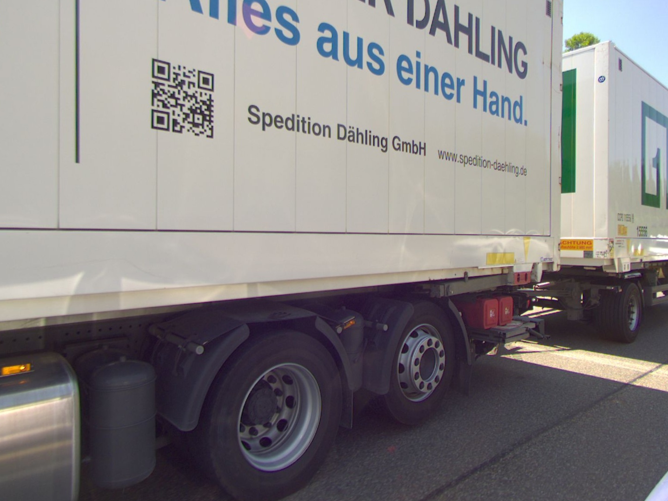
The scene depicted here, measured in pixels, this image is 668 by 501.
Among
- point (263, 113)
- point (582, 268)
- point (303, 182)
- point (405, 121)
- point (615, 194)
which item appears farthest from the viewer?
point (582, 268)

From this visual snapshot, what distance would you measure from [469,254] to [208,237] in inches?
92.7

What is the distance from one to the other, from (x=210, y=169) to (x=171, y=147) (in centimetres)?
22

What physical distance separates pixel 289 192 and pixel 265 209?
0.21 metres

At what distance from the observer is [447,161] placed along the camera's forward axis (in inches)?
144

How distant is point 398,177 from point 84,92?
204cm

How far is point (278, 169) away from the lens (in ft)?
8.48

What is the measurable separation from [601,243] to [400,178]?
4350mm

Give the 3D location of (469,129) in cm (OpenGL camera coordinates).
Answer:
(113, 97, -387)

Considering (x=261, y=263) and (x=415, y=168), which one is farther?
(x=415, y=168)

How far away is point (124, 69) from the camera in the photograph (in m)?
2.01

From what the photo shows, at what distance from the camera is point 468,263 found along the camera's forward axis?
12.8ft

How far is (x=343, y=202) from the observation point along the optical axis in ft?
9.56

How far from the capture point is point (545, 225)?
4.77m

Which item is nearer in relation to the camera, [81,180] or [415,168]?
[81,180]

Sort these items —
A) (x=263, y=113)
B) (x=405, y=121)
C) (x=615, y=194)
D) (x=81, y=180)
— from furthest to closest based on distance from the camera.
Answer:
(x=615, y=194) > (x=405, y=121) > (x=263, y=113) > (x=81, y=180)

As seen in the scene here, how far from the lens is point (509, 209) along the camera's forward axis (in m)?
4.33

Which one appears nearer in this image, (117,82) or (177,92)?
(117,82)

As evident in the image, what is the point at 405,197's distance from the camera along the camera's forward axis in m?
3.30

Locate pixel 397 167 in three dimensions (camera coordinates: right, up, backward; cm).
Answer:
(45, 57, -328)

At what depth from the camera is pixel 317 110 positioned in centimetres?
275

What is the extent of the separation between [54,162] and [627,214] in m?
6.92

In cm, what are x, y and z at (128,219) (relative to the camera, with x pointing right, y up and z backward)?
(-92, 13, -203)
